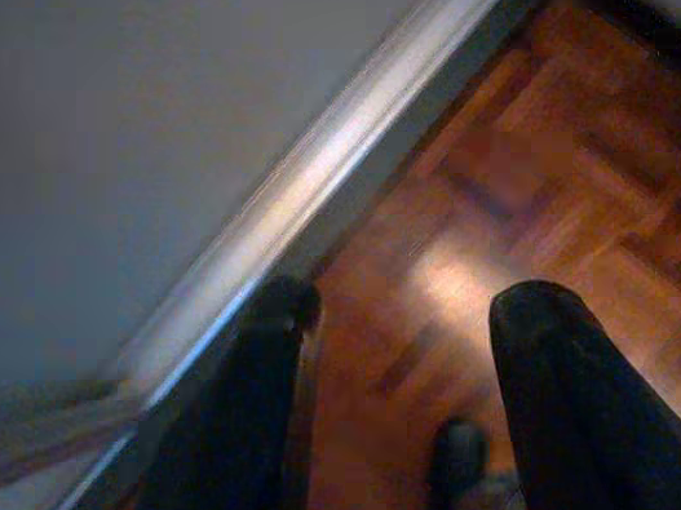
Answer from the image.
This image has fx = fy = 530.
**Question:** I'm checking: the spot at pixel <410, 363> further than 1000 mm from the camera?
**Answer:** nope

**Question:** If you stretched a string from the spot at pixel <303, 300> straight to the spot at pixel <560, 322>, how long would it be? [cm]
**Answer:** 4.1 cm

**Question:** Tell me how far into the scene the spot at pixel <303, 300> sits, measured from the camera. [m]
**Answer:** 0.087 m

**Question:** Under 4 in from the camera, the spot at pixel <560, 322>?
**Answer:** yep

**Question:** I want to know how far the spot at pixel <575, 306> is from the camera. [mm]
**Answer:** 82 mm

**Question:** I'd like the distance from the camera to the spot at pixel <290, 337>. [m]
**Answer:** 0.076 m

